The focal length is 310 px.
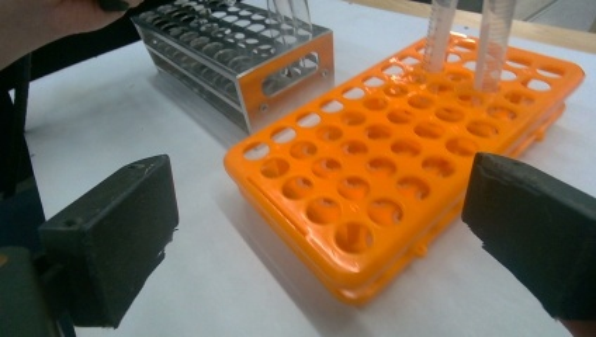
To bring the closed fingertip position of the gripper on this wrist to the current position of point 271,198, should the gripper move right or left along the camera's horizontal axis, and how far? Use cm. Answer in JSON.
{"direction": "left", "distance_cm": 2.3}

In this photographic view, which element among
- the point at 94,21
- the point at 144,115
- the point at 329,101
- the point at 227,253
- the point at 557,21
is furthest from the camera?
the point at 557,21

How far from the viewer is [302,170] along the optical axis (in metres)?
0.184

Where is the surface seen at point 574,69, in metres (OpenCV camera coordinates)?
(0.199, -0.071, 0.219)

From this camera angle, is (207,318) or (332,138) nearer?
(207,318)

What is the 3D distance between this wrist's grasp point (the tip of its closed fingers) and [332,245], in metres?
0.047

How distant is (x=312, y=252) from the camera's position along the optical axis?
0.147 meters

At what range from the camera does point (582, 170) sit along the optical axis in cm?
21.6

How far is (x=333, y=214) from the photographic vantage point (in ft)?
0.542

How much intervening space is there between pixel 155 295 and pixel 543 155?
293mm

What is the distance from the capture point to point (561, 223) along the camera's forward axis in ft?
0.206

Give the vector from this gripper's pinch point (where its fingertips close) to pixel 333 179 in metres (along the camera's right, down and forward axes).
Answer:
(0.012, 0.000, 0.064)

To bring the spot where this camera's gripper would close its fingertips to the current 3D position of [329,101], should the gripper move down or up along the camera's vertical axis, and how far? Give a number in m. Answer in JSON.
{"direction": "up", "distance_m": 0.057}

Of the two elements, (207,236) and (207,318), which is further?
(207,236)

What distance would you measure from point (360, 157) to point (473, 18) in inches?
16.29

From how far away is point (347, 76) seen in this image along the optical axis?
34.6 centimetres

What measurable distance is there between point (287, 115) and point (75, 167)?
0.223 m

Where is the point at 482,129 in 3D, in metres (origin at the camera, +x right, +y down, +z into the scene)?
(0.118, -0.024, 0.194)

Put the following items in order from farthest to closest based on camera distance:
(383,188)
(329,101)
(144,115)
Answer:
(144,115), (329,101), (383,188)

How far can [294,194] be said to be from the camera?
0.177 m

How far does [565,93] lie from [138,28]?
1.397ft

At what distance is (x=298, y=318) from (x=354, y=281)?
0.179ft

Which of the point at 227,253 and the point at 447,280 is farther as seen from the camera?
the point at 227,253

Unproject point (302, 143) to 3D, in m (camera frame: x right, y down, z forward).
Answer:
(0.003, -0.016, 0.203)

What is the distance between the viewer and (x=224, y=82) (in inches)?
10.22

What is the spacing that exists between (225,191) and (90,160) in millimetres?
155

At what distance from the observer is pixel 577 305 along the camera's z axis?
0.061 m
